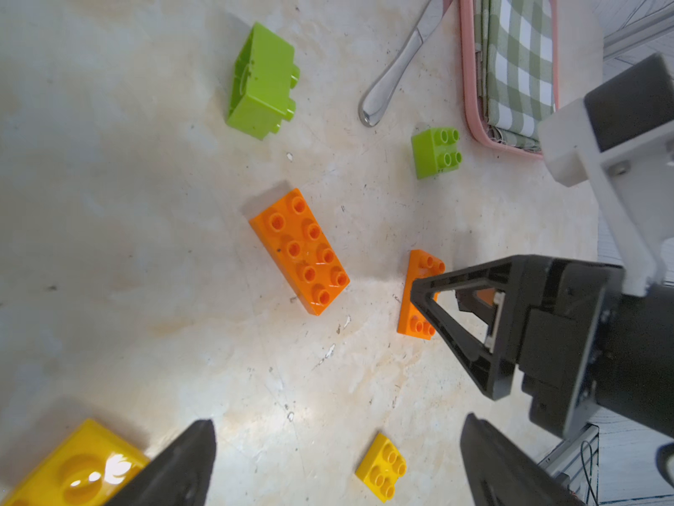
Q: Tell me how far into the scene the spot at pixel (x=663, y=293) sits, measured from the camera. Measure in cm. Digits only.
A: 11.3
Q: Is the distance from the camera to the spot at pixel (x=265, y=117) smaller than the distance from the camera to the spot at pixel (x=513, y=438)?
A: yes
Q: Please report the distance between the lens and the spot at pixel (x=132, y=114). Measure in cm. Digits only.
A: 12.2
Q: For the spot at pixel (x=385, y=64) and the spot at pixel (x=14, y=436), whose distance to the camera is larger?
A: spot at pixel (x=385, y=64)
Q: What's the camera's distance to the spot at pixel (x=501, y=364)? Measure in cm. Digits only.
A: 12.7
Q: Could you work out the distance between the spot at pixel (x=265, y=117) and the spot at pixel (x=501, y=364)? Measure in cm. Digits only.
A: 15.2
